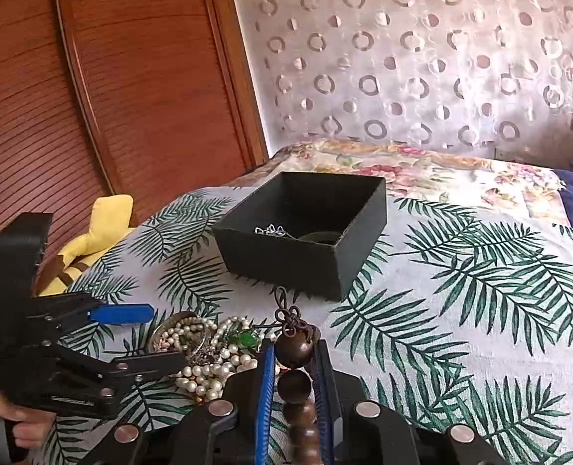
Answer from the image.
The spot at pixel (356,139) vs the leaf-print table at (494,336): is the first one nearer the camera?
no
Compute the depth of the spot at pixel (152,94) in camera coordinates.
Its depth is about 97.7 cm.
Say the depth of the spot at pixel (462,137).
174.5 cm.
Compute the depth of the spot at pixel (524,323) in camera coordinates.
About 17.7 cm.
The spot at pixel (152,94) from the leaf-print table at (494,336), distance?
Straight line: 118.4 cm.
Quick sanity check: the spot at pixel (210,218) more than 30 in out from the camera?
no
